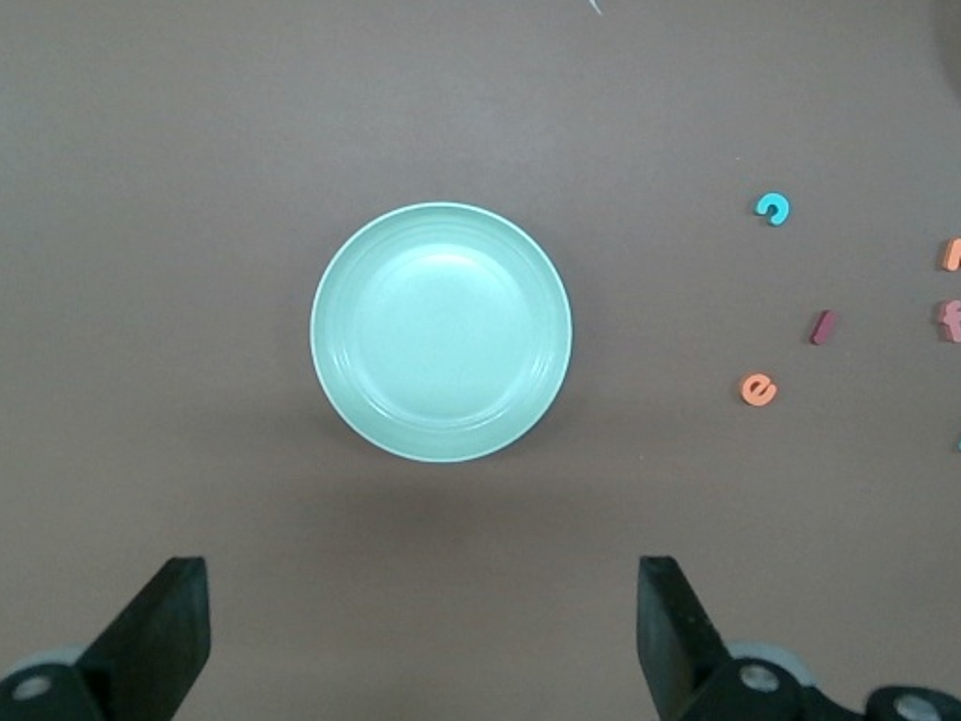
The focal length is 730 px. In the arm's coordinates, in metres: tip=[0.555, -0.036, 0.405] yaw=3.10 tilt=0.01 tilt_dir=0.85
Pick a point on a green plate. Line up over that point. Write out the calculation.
Green plate: at (442, 331)
Spot straight below the gripper: (461, 329)
Offset right in the picture ≈ -0.015 m
Offset up in the picture ≈ -0.002 m
Picture right, in the arm's axes = (cos(yaw), sin(yaw)) = (cos(3.10), sin(3.10)) = (-0.999, 0.042)
Picture up, in the arm's axes = (-sin(yaw), cos(yaw)) = (-0.042, -0.999)
Move = offset right · picture right + offset up · picture up = -0.015 · (-0.999, 0.042) + (-0.002) · (-0.042, -0.999) = (0.015, 0.001) m
Target = tip + move = (0.555, -0.036) + (0.015, 0.001) = (0.570, -0.035) m
Length of the move = √(0.015² + 0.001²) = 0.015 m
Lined up before moving (within 0.02 m)? 0.015 < 0.02, so yes
